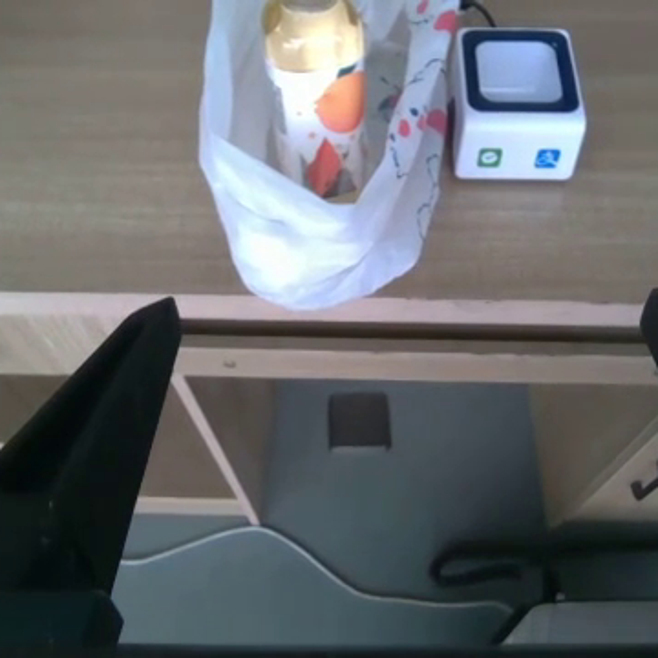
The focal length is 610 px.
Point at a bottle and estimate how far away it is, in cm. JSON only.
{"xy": [313, 28], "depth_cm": 34.8}
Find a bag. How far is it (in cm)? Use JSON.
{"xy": [318, 249], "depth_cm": 34.7}
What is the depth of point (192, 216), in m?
0.466
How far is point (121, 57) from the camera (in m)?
0.579
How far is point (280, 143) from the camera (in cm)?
41.5
